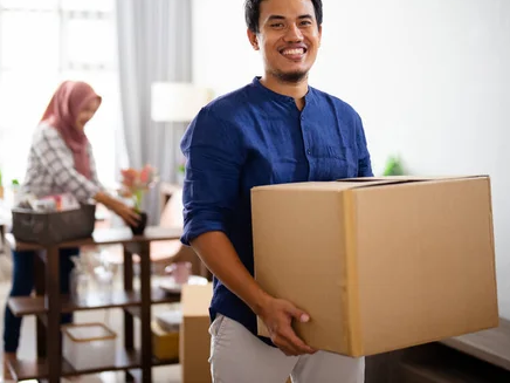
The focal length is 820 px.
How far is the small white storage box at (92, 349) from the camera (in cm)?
351.0
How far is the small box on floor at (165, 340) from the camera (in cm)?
352.9
